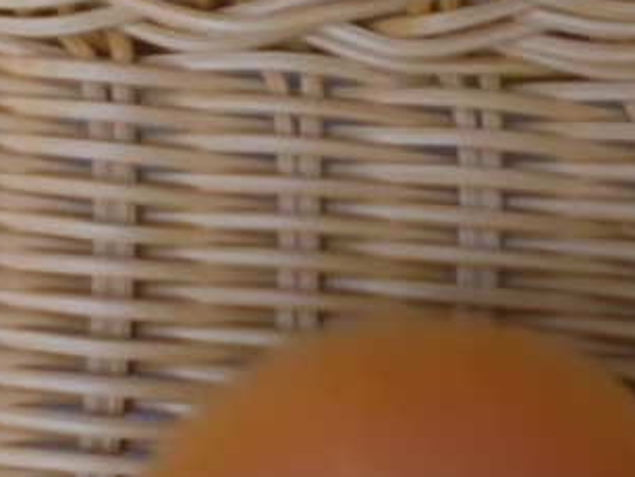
### Compute the depth of the tan weave located at <349, 83> in camera coordinates. Use inches. Reply in plain English.
About 6.4 inches from the camera.

### Estimate the distance between the camera and pixel <573, 92>. Use inches. Reply in plain English.
Pixel <573, 92> sits about 6.3 inches away.

### how far apart pixel <316, 222> and pixel <387, 38>
Use inches. Reply in plain English.
roughly 1.0 inches

